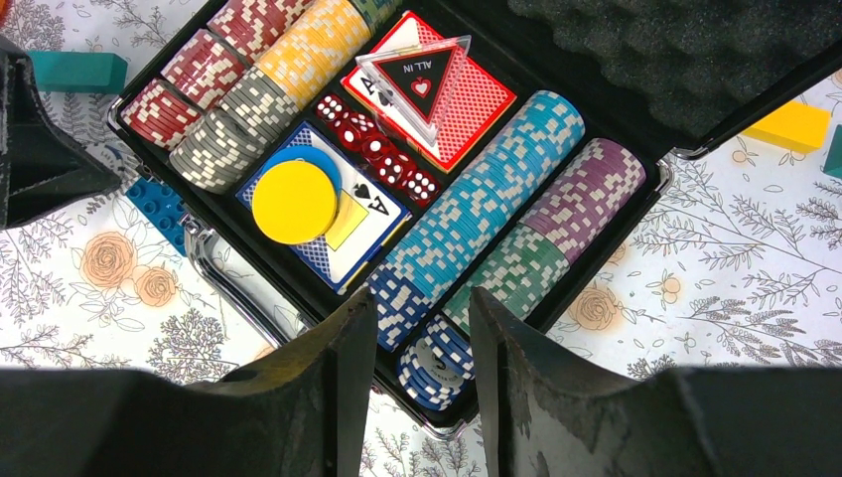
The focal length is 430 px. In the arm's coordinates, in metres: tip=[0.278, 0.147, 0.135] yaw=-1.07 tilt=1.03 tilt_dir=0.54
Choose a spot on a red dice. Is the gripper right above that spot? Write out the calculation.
Red dice: pixel (419, 184)
Going straight down, the gripper lands at: (436, 300)
Error right in the picture: about -0.010 m
Error up in the picture: about 0.071 m
Picture right, in the arm's axes = (cos(yaw), sin(yaw)) = (cos(-1.07), sin(-1.07)) = (0.480, -0.877)
Picture up, in the arm's axes = (-sin(yaw), cos(yaw)) = (0.877, 0.480)
Move = error right * picture right + error up * picture up = -0.010 * (0.480, -0.877) + 0.071 * (0.877, 0.480) = (0.057, 0.043) m
Target = tip + move = (0.278, 0.147) + (0.057, 0.043) = (0.335, 0.190) m
Distance to move = sqrt(0.057^2 + 0.043^2) = 0.071 m
Lined up (within 0.02 m)? 0.071 >= 0.02, so no
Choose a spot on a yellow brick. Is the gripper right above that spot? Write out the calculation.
Yellow brick: pixel (793, 128)
Going straight down, the gripper lands at: (436, 300)
Error right in the picture: about 0.227 m
Error up in the picture: about 0.108 m
Picture right, in the arm's axes = (cos(yaw), sin(yaw)) = (cos(-1.07), sin(-1.07)) = (0.480, -0.877)
Picture up, in the arm's axes = (-sin(yaw), cos(yaw)) = (0.877, 0.480)
Move = error right * picture right + error up * picture up = 0.227 * (0.480, -0.877) + 0.108 * (0.877, 0.480) = (0.204, -0.147) m
Target = tip + move = (0.278, 0.147) + (0.204, -0.147) = (0.482, 0.000) m
Distance to move = sqrt(0.204^2 + (-0.147)^2) = 0.251 m
Lined up (within 0.02 m)? 0.251 >= 0.02, so no
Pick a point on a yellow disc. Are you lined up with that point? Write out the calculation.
Yellow disc: pixel (293, 203)
Going straight down, the gripper lands at: (436, 300)
Error right in the picture: about -0.084 m
Error up in the picture: about 0.057 m
Picture right, in the arm's axes = (cos(yaw), sin(yaw)) = (cos(-1.07), sin(-1.07)) = (0.480, -0.877)
Picture up, in the arm's axes = (-sin(yaw), cos(yaw)) = (0.877, 0.480)
Move = error right * picture right + error up * picture up = -0.084 * (0.480, -0.877) + 0.057 * (0.877, 0.480) = (0.010, 0.101) m
Target = tip + move = (0.278, 0.147) + (0.010, 0.101) = (0.288, 0.248) m
Distance to move = sqrt(0.010^2 + 0.101^2) = 0.101 m
Lined up (within 0.02 m)? 0.101 >= 0.02, so no
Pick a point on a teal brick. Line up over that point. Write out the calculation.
Teal brick: pixel (71, 72)
Going straight down, the gripper lands at: (436, 300)
Error right in the picture: about -0.259 m
Error up in the picture: about 0.162 m
Picture right, in the arm's axes = (cos(yaw), sin(yaw)) = (cos(-1.07), sin(-1.07)) = (0.480, -0.877)
Picture up, in the arm's axes = (-sin(yaw), cos(yaw)) = (0.877, 0.480)
Move = error right * picture right + error up * picture up = -0.259 * (0.480, -0.877) + 0.162 * (0.877, 0.480) = (0.018, 0.305) m
Target = tip + move = (0.278, 0.147) + (0.018, 0.305) = (0.296, 0.452) m
Distance to move = sqrt(0.018^2 + 0.305^2) = 0.306 m
Already lined up (within 0.02 m)? 0.306 >= 0.02, so no
